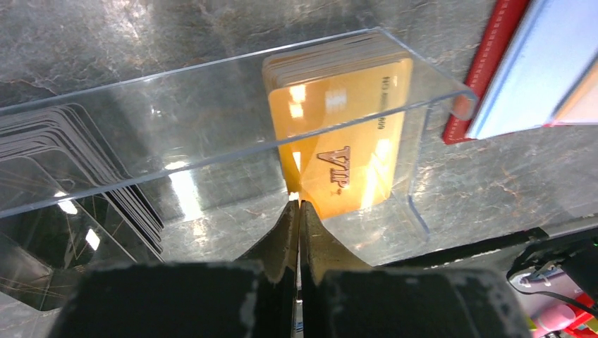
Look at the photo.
- farther from camera (the spot at (48, 49) vs the spot at (582, 37)): the spot at (582, 37)
- the spot at (75, 21) depth: 106 millimeters
- nearer item, the spot at (520, 295) vs the spot at (357, 113): the spot at (357, 113)
- the spot at (75, 21) distance from the spot at (520, 295): 685 millimeters
- camera depth of the spot at (240, 122): 151 millimeters
- the spot at (582, 37) ↔ the spot at (29, 117) distance: 261 millimeters
- distance the spot at (48, 49) to the spot at (357, 113): 117 millimeters
- distance camera to the spot at (29, 117): 116 millimeters
